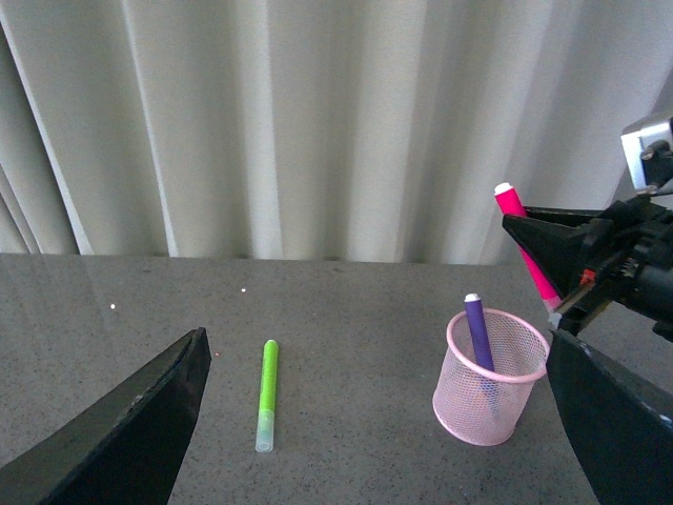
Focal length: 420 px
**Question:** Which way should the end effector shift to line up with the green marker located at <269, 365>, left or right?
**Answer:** left

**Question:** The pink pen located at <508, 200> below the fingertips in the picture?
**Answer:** no

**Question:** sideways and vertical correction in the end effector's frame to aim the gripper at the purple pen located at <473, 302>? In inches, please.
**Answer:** 5 to the right / 6 down

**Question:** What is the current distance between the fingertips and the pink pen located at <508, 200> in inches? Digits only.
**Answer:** 9

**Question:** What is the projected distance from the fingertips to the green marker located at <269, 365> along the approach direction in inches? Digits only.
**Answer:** 10

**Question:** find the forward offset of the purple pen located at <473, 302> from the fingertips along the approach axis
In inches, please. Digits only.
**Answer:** 9

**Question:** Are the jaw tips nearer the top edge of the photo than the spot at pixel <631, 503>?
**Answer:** yes

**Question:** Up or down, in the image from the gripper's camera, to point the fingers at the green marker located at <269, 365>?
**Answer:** down

